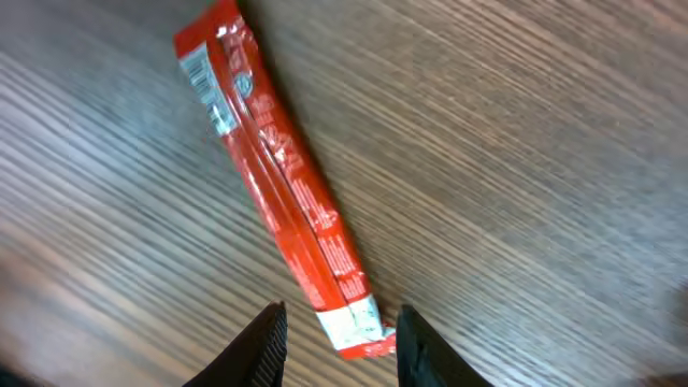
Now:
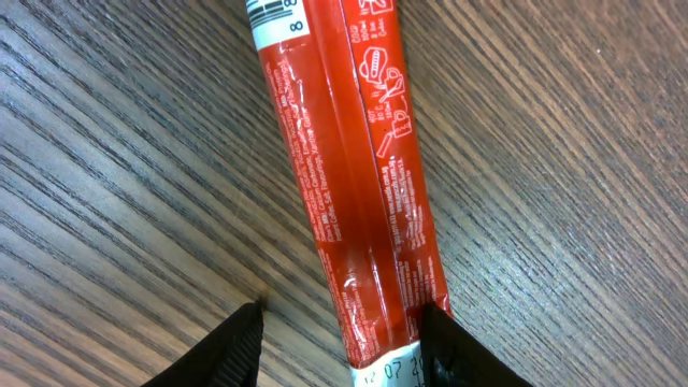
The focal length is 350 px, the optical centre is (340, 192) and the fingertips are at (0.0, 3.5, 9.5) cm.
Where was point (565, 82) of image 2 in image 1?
[436, 120]
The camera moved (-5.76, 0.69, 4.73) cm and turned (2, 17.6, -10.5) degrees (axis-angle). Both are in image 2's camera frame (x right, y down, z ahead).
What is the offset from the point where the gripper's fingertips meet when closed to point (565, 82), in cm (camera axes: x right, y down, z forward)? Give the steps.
In image 1: (436, 120)
Lens distortion: small
Without the rotation = (436, 120) rotated by (-2, -17.6, 10.5) degrees = (336, 143)
Parallax in x = 336 - 565 = -229 px
Pixels from centre = 336 - 340 = -4 px
Depth = (focal length * move right - pixels from centre * move ahead) / parallax = (350 * (-5.76) - (-4) * 4.73) / (-229) = (-2016 - (-18.92)) / (-229) = -1997.08 / (-229) = 8.7 cm
Right of the camera = (x - centre x) * depth / focal length = (565 - 340) * 8.7 / 350 = 5.6 cm
Down from the camera = (y - centre y) * depth / focal length = (82 - 192) * 8.7 / 350 = -2.7 cm
Offset = (right, down, depth) - fingertips = (5.6, -2.7, 8.7) - (0.0, 3.5, 9.5) = (5.6, -6.2, -0.8) cm
Between the fingers? no
